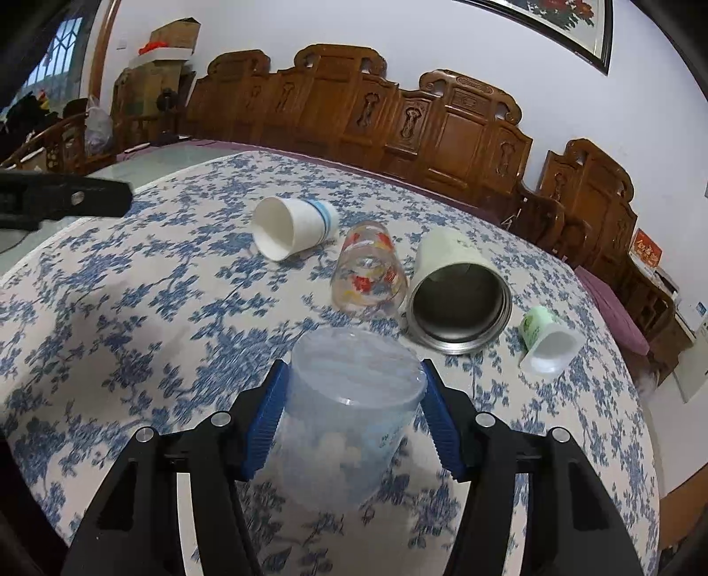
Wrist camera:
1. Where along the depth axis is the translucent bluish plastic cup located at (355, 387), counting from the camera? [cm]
9.5 centimeters
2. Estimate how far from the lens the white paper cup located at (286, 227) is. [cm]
26.7 centimeters
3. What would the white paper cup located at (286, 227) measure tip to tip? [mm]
98 millimeters
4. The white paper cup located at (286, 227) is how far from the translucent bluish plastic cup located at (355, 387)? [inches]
8.4 inches
